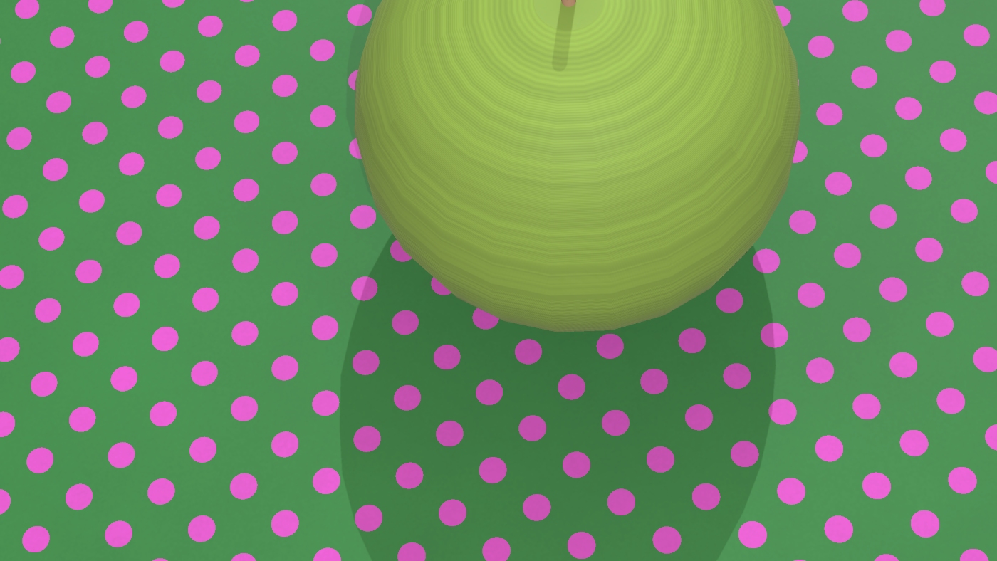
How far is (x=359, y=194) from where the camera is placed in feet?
1.370

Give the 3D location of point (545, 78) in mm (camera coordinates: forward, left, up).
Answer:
(342, -8, 33)

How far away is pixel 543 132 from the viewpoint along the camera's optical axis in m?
0.342

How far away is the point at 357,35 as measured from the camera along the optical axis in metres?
0.433

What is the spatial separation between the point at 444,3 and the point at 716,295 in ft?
0.288

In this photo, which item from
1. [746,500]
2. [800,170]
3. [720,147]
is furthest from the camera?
[800,170]

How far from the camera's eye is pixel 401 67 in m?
0.355

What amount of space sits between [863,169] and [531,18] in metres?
0.097

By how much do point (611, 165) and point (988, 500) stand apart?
101mm

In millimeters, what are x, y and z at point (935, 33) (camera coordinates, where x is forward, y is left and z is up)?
(424, -89, 50)

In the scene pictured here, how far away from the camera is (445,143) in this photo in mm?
348

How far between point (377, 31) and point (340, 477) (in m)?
0.086

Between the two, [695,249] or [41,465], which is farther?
[41,465]

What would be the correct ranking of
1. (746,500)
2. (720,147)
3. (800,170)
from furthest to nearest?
(800,170) > (746,500) > (720,147)

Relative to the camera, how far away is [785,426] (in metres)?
0.391

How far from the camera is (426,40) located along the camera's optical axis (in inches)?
13.84

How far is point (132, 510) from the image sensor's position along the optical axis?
0.393 metres

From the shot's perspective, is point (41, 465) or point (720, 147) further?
point (41, 465)

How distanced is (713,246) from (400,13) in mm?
68

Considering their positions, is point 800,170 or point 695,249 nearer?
point 695,249

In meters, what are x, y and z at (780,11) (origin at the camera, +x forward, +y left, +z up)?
(0.429, -0.058, 0.056)

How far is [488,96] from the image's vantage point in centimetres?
34.4

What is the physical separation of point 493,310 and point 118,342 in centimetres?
8.3
